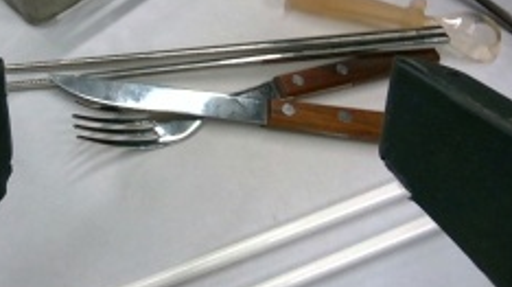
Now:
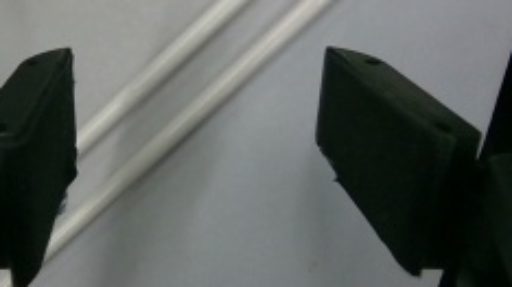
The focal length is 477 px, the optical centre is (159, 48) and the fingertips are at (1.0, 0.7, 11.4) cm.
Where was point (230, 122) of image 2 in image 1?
out of view
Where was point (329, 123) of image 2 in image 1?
out of view
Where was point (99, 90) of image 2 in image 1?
[155, 261]
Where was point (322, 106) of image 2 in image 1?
out of view
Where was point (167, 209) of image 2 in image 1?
out of view
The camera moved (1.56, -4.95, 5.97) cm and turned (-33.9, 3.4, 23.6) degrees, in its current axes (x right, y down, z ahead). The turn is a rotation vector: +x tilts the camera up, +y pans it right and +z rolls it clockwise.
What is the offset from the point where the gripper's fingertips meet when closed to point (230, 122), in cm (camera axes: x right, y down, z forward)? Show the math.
Same point in image 1: out of view, so can't triangulate
Estimated depth ≈ 14.3 cm
Right of the camera = (x - centre x) · depth / focal length = (230 - 159) · 14.3 / 477 = 2.1 cm
Down from the camera = (y - centre y) · depth / focal length = (122 - 48) · 14.3 / 477 = 2.2 cm
From the fingertips = (right, down, depth) - fingertips = (2.1, 2.2, 14.3) - (1.0, 0.7, 11.4) = (1.1, 1.5, 2.9) cm
Between the fingers? no
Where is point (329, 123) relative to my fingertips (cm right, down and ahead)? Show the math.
Same point in image 1: out of view, so can't triangulate
Estimated depth ≈ 10.0 cm
Right of the camera = (x - centre x) · depth / focal length = (329 - 159) · 10.0 / 477 = 3.6 cm
Down from the camera = (y - centre y) · depth / focal length = (123 - 48) · 10.0 / 477 = 1.6 cm
From the fingertips = (right, down, depth) - fingertips = (3.6, 1.6, 10.0) - (1.0, 0.7, 11.4) = (2.6, 0.9, -1.4) cm
Between the fingers? maybe
